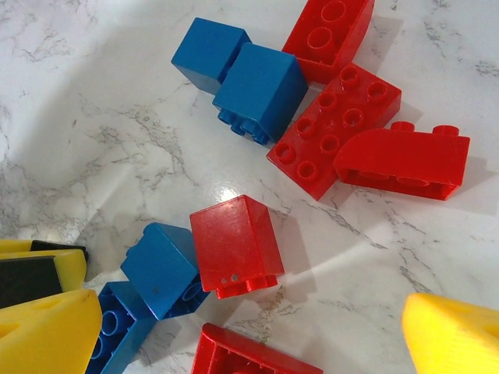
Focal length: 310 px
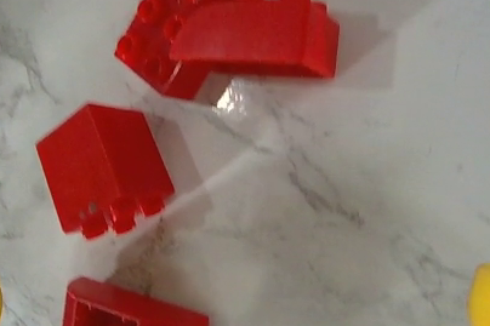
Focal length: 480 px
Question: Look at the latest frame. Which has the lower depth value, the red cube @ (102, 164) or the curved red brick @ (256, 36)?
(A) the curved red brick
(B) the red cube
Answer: (A) the curved red brick

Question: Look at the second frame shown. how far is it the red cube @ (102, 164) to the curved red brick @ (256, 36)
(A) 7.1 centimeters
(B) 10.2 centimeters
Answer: (A) 7.1 centimeters

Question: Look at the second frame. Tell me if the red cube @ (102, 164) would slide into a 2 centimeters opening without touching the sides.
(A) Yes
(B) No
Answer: (B) No

